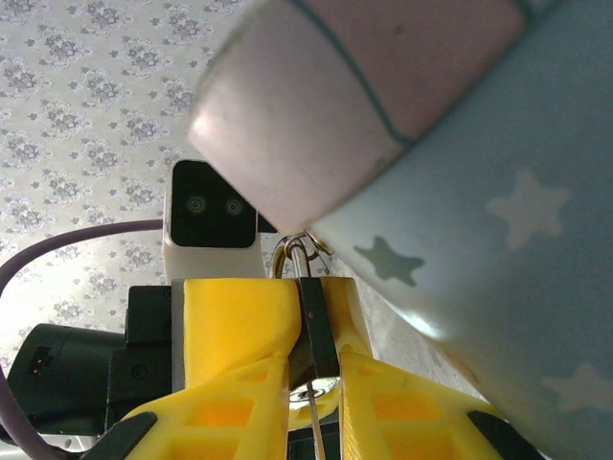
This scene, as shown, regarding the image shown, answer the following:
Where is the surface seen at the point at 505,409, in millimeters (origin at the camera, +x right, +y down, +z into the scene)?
(32, 29, 61)

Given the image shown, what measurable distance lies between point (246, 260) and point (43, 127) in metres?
0.643

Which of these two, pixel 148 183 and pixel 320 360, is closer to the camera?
pixel 320 360

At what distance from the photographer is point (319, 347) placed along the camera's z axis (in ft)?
0.303

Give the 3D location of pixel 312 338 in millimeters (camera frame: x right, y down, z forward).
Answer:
(1, 27, 93)

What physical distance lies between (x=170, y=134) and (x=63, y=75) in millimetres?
195

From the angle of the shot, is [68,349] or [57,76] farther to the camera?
[57,76]

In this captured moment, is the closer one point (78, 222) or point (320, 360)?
point (320, 360)

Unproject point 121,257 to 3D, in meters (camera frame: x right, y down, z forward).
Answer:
(-0.348, 0.050, 0.693)

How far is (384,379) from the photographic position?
7.5 cm

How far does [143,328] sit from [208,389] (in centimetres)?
9.1

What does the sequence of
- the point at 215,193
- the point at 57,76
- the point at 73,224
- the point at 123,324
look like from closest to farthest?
the point at 215,193 → the point at 57,76 → the point at 73,224 → the point at 123,324

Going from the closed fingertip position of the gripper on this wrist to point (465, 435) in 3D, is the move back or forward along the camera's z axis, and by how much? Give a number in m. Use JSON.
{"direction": "back", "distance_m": 0.037}

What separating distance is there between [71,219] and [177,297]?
2.188 feet

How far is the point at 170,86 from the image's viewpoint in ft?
2.098

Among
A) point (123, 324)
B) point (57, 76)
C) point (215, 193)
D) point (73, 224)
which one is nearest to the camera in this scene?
point (215, 193)

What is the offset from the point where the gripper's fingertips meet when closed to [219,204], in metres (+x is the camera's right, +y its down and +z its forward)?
(-0.044, -0.048, 0.088)

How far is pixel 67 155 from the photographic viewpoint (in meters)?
0.646

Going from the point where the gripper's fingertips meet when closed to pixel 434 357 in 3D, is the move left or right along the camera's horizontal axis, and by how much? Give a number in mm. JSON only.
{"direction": "right", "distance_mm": 91}

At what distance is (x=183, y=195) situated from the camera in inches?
6.85

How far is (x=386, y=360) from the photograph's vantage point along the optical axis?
36.7cm

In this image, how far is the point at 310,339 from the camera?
9.3 centimetres

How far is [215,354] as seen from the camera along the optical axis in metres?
0.096

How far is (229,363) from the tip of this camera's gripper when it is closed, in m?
0.021

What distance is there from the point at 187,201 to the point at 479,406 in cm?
14.7

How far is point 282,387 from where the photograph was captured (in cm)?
7.6
